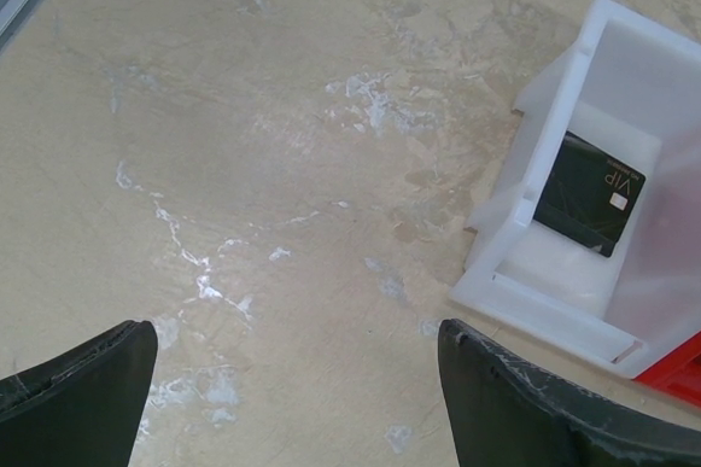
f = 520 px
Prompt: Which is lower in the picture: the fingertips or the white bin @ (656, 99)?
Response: the fingertips

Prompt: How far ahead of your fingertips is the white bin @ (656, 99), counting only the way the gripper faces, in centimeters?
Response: 20.4

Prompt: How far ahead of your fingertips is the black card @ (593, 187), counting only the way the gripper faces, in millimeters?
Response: 178

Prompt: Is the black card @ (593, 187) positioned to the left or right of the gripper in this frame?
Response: right

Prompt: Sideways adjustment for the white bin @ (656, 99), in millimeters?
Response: right: 219

